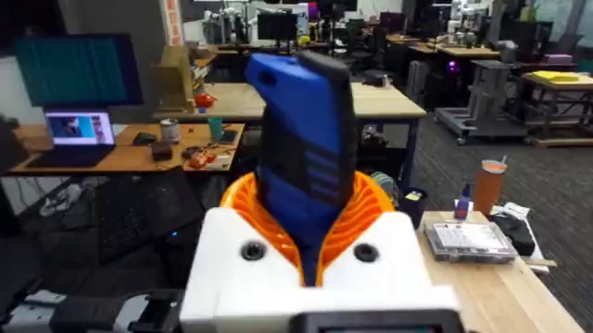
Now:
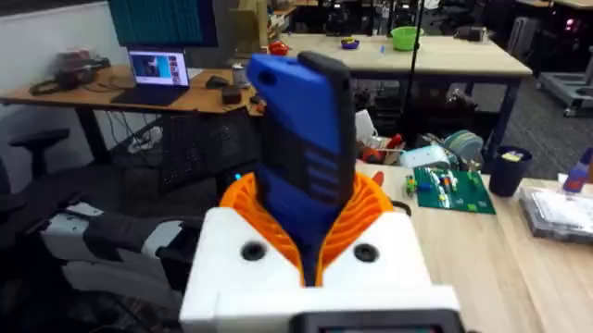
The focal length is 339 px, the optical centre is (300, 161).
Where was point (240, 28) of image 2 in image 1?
[164, 82]
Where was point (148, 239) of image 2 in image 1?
[118, 316]
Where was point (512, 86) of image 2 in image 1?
[413, 125]
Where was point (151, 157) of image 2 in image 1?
[69, 218]
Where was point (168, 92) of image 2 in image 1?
[92, 152]
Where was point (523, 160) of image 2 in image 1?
[421, 198]
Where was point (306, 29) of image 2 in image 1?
[227, 76]
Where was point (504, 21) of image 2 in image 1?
[401, 65]
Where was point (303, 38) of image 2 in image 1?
[227, 87]
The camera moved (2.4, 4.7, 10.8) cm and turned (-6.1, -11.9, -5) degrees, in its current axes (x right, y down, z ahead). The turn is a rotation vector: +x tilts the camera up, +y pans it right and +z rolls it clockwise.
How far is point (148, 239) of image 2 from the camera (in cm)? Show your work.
Match in image 1: (118, 316)
Lens distortion: small
Corrected for the turn = (118, 316) rotated by (6.1, 11.9, 5) degrees = (196, 252)
Shift in x = 196 - 148 = 48 px
Pixels from centre = 196 - 300 = -104 px
Depth = (focal length * move right - pixels from centre * move ahead) / shift = (339 * 2.4 - (-104) * 10.8) / 48 = (813.6 - (-1123.2)) / 48 = 1936.8 / 48 = 40.4 cm
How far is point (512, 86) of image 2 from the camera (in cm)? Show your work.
Match in image 1: (413, 125)
Lens distortion: small
Corrected for the turn = (413, 125) rotated by (6.1, 11.9, 5) degrees = (506, 97)
Shift in y = 97 - 86 = 11 px
Pixels from centre = 97 - 161 = -64 px
Depth = (focal length * move down - pixels from centre * move ahead) / shift = (339 * 4.7 - (-64) * 10.8) / 11 = (1593.3 - (-691.2)) / 11 = 2284.5 / 11 = 207.7 cm
